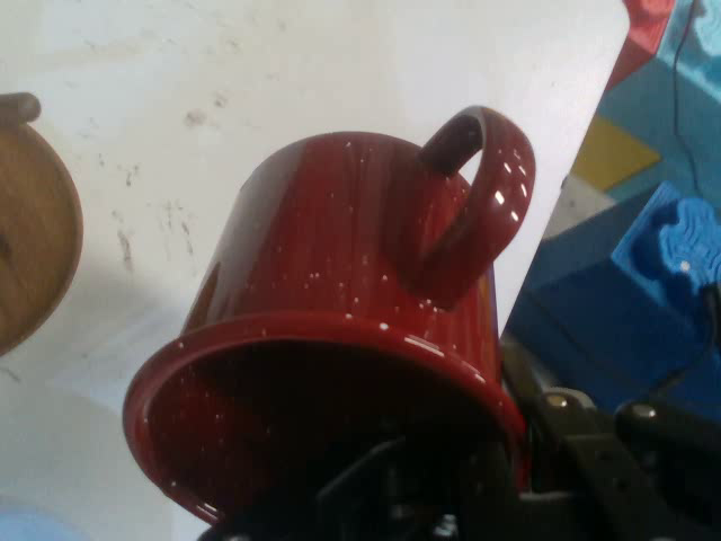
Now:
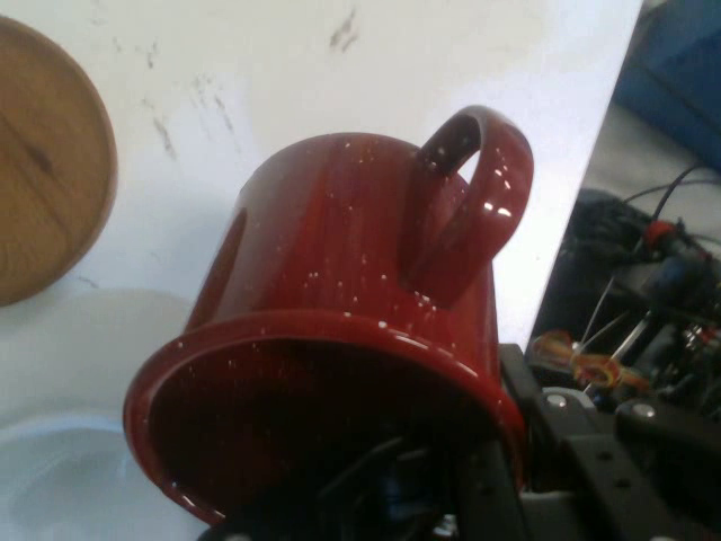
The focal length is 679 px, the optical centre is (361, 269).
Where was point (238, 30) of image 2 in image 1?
[215, 172]
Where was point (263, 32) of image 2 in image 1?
[237, 178]
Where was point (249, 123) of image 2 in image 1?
[209, 251]
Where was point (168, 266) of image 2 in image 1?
[100, 371]
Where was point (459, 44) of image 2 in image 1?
hidden
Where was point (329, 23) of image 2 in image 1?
hidden
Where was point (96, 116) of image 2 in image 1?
[69, 215]
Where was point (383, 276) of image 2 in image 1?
moved
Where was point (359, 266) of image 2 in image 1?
moved
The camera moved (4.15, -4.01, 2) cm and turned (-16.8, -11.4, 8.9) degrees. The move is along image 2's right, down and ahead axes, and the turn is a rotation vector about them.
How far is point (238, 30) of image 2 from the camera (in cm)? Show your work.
Same point in image 1: (215, 172)
Lens distortion: small
Corrected for the turn = (215, 172) rotated by (16.8, 11.4, -8.9) degrees = (316, -25)
Disparity in x = 316 - 238 = 78 px
Pixels from centre = 316 - 361 = -45 px
Depth = (focal length * move right - pixels from centre * move ahead) / disparity = (679 * 4.15 - (-45) * 2) / 78 = (2817.85 - (-90)) / 78 = 2907.85 / 78 = 37.3 cm
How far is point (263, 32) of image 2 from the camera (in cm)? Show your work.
Same point in image 1: (237, 178)
Lens distortion: small
Corrected for the turn = (237, 178) rotated by (16.8, 11.4, -8.9) degrees = (340, -24)
Disparity in x = 340 - 263 = 77 px
Pixels from centre = 340 - 361 = -21 px
Depth = (focal length * move right - pixels from centre * move ahead) / disparity = (679 * 4.15 - (-21) * 2) / 77 = (2817.85 - (-42)) / 77 = 2859.85 / 77 = 37.1 cm
